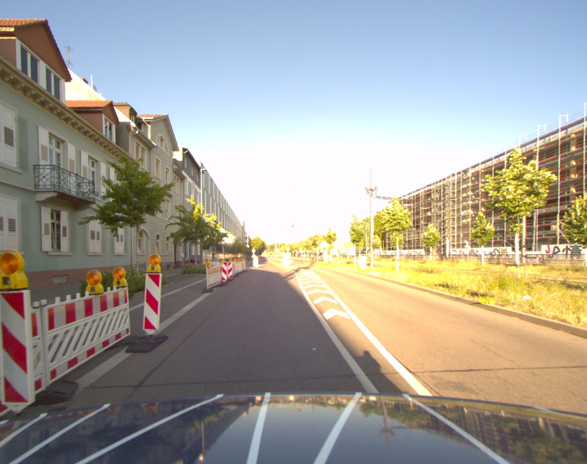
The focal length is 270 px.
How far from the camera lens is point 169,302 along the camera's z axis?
9475 millimetres

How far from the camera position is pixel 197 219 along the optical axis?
2306 cm

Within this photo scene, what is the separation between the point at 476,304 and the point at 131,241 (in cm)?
2049

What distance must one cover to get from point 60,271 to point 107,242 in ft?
14.1

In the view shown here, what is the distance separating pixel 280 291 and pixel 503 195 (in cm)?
1031

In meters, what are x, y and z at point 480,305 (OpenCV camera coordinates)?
(4.82, 1.95, 7.30)

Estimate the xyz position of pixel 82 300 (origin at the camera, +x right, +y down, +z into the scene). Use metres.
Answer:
(-3.12, 1.01, 3.59)

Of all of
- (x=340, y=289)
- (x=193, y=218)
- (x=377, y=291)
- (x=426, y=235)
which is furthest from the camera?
(x=426, y=235)

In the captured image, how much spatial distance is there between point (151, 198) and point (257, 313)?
7.98 m

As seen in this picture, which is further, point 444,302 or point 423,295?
point 423,295

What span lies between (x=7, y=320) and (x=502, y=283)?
13.2 m

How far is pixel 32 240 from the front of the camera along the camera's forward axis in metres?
10.4

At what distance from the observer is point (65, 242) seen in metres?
12.3

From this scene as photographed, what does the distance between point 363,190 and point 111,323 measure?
25.9 metres

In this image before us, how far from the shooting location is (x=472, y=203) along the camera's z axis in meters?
63.0

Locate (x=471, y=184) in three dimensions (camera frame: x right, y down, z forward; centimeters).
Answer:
(3780, -969, 6288)

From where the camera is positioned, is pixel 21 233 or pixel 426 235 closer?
pixel 21 233

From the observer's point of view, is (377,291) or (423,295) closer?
(423,295)

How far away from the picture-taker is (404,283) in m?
13.0

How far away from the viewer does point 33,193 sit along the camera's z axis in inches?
416

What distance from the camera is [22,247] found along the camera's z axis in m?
9.89

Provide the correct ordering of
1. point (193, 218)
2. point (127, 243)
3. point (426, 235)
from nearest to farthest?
1. point (127, 243)
2. point (193, 218)
3. point (426, 235)

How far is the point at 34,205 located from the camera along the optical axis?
1062 centimetres
